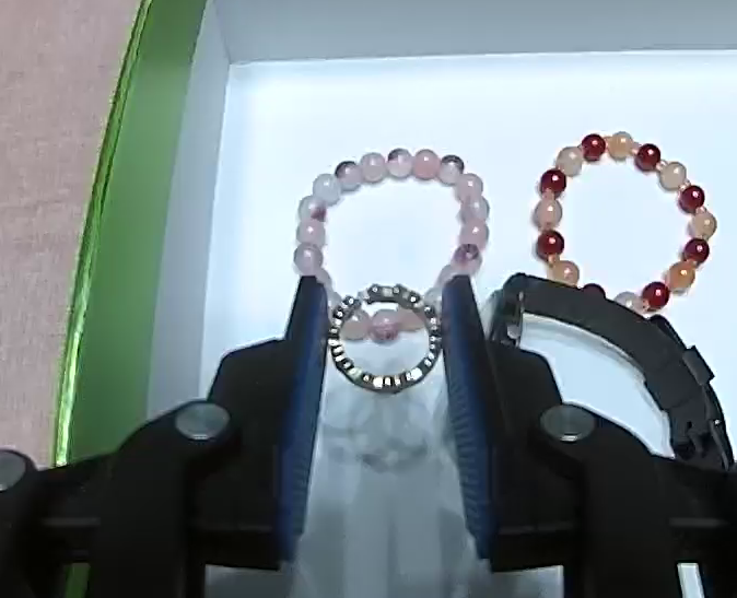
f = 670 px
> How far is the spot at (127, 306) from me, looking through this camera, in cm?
12.4 cm
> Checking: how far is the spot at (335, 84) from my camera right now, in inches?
8.2 in
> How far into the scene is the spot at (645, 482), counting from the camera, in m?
0.074 m
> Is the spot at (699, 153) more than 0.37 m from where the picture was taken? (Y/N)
N
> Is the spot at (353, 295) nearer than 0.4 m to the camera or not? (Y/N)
Y
